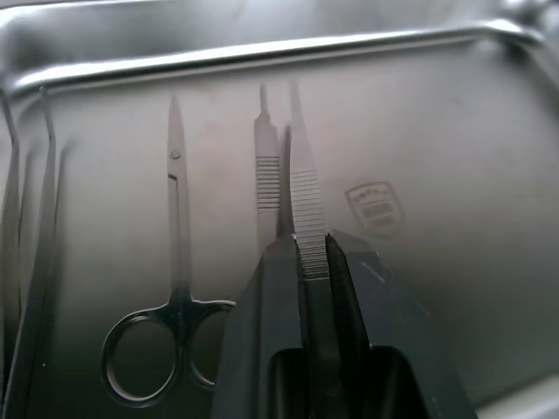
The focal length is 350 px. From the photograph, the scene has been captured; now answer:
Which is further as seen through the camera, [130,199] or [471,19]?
[471,19]

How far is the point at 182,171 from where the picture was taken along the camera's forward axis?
11.8cm

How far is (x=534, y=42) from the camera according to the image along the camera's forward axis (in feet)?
0.53

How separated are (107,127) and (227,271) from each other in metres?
0.07

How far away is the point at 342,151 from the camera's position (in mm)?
125

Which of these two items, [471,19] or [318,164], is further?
[471,19]

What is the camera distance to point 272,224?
108mm

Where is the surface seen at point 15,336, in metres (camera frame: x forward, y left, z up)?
(0.088, 0.069, -0.033)

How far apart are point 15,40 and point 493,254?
0.613 feet

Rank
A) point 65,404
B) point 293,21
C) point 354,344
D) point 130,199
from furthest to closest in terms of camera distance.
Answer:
1. point 293,21
2. point 130,199
3. point 65,404
4. point 354,344

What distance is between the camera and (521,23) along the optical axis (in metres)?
0.16

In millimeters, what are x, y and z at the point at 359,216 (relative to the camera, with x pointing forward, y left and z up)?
(112, -25, -2)

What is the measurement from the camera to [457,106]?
14.2 cm

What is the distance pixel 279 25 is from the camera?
0.14 metres

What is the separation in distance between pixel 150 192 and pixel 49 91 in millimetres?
61

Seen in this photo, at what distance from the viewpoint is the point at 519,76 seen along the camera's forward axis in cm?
15.6

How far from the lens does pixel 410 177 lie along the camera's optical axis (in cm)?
12.2

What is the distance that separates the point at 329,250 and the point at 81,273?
0.07 metres

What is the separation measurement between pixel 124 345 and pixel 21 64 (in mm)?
110

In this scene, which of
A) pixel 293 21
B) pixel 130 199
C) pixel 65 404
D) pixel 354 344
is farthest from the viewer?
pixel 293 21

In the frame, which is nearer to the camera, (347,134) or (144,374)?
(144,374)

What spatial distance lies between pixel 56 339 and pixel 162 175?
0.187 feet

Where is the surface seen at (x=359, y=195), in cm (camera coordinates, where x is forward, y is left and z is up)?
(11.6, -2.6, 0.5)
